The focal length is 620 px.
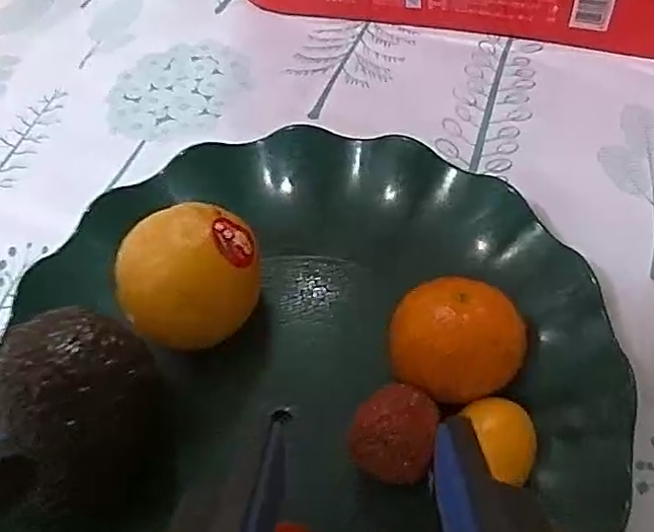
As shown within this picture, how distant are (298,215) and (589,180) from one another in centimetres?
13.7

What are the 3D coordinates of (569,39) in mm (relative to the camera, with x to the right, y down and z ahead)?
(138, -131, 319)

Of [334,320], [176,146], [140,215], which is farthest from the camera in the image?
[176,146]

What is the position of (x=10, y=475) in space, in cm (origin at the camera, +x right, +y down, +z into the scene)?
(-5.6, 3.7, 9.5)

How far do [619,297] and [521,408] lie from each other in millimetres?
72

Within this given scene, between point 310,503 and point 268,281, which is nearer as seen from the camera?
point 310,503

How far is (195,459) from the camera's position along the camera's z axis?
8.36 inches

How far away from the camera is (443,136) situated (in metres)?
0.293

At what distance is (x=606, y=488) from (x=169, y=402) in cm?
15.8

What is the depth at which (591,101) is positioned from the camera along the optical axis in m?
0.299

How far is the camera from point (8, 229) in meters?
0.290

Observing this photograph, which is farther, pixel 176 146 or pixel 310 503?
pixel 176 146

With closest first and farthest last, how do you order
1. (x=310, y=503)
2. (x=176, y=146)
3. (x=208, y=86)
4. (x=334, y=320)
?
1. (x=310, y=503)
2. (x=334, y=320)
3. (x=176, y=146)
4. (x=208, y=86)

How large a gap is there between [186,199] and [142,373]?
9.4cm

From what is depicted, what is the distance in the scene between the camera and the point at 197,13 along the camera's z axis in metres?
0.374

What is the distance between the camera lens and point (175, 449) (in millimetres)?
215

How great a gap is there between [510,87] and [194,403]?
224mm

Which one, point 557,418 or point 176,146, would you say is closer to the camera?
point 557,418

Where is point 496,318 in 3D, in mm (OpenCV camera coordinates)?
(54, 17, 193)

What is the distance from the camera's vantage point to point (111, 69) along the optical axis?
0.352 meters

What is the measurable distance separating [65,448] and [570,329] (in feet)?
0.575

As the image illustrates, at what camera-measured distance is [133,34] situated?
0.370 m

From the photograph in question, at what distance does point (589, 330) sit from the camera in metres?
0.205
